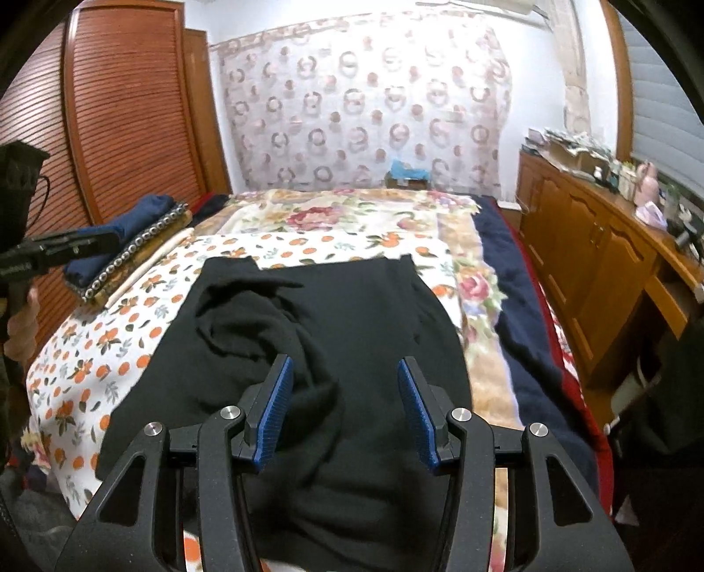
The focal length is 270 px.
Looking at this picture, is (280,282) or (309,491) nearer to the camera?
(309,491)

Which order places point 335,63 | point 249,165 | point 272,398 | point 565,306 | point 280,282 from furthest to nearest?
point 249,165
point 335,63
point 565,306
point 280,282
point 272,398

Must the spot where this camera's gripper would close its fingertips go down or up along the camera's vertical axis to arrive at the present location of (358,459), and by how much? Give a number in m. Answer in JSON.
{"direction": "down", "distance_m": 0.070}

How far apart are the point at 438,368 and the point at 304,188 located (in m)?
2.205

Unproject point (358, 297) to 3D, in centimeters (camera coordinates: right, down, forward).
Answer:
(1.5, 0.5, 27.0)

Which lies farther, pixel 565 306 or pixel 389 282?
pixel 565 306

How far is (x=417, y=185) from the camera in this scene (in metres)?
1.741

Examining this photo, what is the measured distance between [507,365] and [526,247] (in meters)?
1.594

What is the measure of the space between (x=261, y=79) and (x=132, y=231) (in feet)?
6.612

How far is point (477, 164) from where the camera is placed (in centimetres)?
169.4

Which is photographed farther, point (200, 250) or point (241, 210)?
point (241, 210)

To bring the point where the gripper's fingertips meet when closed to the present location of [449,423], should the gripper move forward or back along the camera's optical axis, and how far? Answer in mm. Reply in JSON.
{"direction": "back", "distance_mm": 56}

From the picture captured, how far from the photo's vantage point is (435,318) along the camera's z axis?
24.9cm

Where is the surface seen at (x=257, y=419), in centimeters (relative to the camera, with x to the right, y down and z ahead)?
(-2.7, 4.0, 7.5)

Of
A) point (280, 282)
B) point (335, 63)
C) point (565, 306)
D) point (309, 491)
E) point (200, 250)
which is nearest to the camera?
point (309, 491)

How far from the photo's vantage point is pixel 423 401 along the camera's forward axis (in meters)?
0.086

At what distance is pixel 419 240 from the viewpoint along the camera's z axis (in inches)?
15.16

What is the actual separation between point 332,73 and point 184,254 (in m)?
1.894

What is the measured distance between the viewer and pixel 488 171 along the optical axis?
66.89 inches

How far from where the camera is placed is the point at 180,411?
0.185 m

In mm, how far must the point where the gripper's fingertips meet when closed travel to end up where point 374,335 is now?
104

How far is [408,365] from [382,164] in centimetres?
209.1

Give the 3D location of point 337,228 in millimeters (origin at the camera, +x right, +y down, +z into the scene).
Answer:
(-25, -259, 1091)

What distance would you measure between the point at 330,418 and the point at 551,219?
1.732 m

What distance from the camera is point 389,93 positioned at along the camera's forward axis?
156.7cm

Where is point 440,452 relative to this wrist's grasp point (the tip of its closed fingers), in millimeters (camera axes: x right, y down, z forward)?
(26, 9, -65)

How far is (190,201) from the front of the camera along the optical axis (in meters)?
1.226
